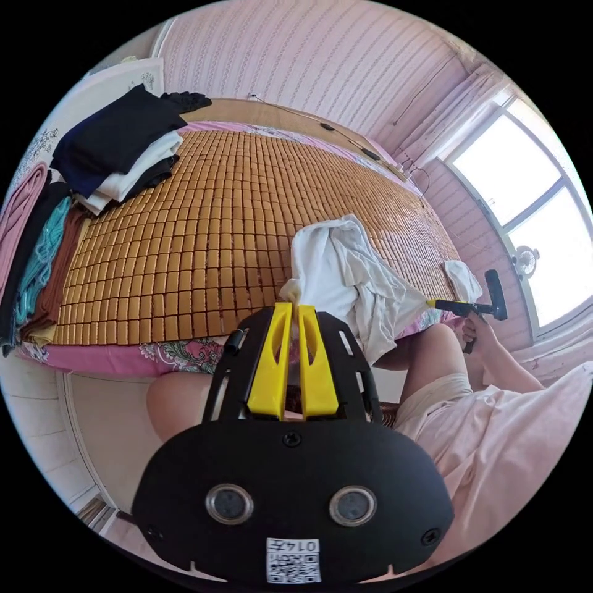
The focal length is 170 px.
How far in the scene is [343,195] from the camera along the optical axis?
0.527 m

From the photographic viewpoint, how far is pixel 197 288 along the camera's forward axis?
0.256 meters

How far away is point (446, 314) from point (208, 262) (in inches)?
31.35

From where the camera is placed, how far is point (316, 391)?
0.066 metres

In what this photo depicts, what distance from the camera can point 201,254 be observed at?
10.89 inches

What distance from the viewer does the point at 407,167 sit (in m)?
1.345

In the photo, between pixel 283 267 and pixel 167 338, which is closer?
pixel 167 338

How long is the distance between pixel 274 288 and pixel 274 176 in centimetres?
37.2

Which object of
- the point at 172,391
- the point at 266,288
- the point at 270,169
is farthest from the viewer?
the point at 270,169

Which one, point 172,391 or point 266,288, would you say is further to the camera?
point 266,288

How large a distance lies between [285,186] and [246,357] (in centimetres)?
50.4

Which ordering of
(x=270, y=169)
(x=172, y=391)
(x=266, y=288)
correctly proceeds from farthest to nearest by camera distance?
(x=270, y=169), (x=266, y=288), (x=172, y=391)

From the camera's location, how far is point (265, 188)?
1.306ft

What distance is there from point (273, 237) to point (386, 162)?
1.426m

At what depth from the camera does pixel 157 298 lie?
226 mm

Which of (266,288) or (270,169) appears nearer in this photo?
(266,288)

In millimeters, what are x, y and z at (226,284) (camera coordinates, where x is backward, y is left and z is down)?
(-275, 124, -30)

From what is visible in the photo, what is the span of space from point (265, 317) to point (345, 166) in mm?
883

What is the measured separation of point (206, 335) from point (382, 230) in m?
0.594

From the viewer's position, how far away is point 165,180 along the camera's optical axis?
0.989 feet

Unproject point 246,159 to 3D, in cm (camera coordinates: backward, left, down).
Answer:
(-42.4, 17.0, -45.3)

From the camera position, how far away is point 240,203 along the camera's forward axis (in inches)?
13.68

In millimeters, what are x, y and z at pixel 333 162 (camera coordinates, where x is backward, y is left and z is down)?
(-623, -150, -626)
